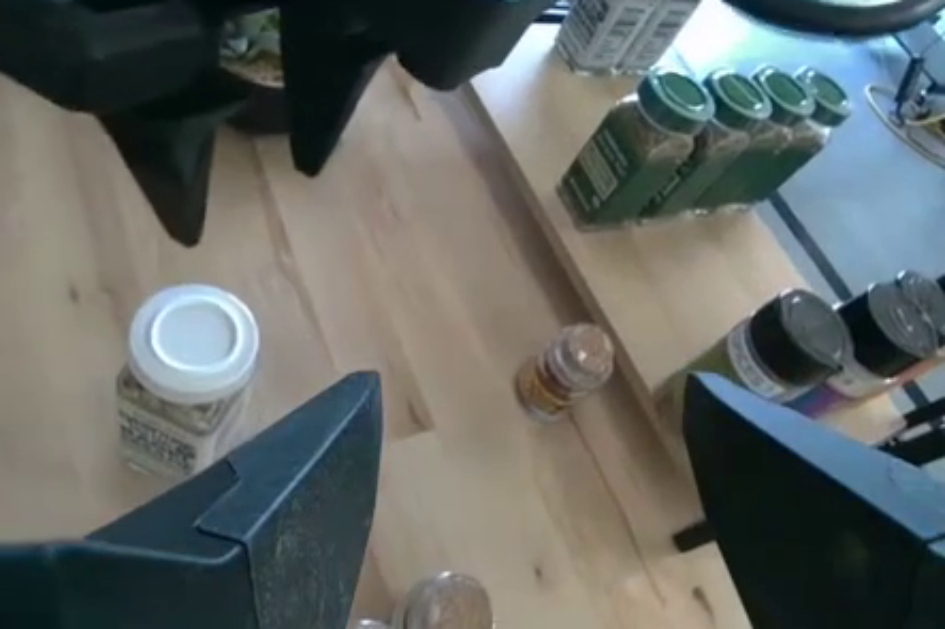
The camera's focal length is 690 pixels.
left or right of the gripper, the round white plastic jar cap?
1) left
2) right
1

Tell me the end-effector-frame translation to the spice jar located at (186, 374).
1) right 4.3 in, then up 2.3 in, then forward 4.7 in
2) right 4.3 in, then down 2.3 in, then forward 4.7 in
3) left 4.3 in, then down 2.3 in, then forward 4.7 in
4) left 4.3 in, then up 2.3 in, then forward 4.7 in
3

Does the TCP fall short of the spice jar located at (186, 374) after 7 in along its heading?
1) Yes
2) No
2

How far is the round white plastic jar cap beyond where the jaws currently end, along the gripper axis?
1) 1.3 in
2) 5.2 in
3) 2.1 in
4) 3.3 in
2

